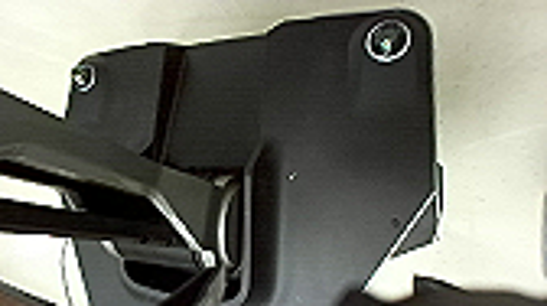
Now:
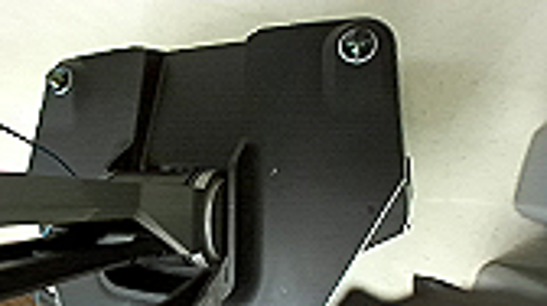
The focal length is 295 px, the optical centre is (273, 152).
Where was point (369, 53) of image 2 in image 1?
[401, 50]
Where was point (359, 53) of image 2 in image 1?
[390, 50]
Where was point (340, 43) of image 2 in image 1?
[368, 39]
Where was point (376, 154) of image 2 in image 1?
[404, 162]
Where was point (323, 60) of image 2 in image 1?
[350, 57]
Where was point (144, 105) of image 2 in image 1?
[164, 103]
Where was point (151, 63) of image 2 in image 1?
[170, 59]
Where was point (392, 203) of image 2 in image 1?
[419, 217]
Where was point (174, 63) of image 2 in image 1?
[193, 58]
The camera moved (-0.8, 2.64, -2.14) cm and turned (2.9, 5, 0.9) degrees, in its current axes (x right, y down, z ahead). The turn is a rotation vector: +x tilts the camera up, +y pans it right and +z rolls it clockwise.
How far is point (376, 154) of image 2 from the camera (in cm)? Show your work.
Same point in image 1: (404, 162)
Lens distortion: small
Without the rotation = (404, 162) rotated by (-2.9, -5, -0.9) degrees = (375, 175)
Parallax in y = 175 - 154 = 21 px
Pixels from centre = 175 - 152 = 23 px
Depth = (focal length × move down - pixels from centre × move ahead) / parallax = (295 × 2.64 - 23 × (-2.14)) / 21 = (778.8 - (-49.22)) / 21 = 828.02 / 21 = 39.4 cm
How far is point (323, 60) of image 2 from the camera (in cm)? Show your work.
Same point in image 1: (350, 57)
Lens distortion: small
Without the rotation = (350, 57) rotated by (-2.9, -5, -0.9) degrees = (321, 74)
Parallax in y = 74 - 60 = 14 px
Pixels from centre = 74 - 152 = -78 px
Depth = (focal length × move down - pixels from centre × move ahead) / parallax = (295 × 2.64 - (-78) × (-2.14)) / 14 = (778.8 - 166.92) / 14 = 611.88 / 14 = 43.7 cm
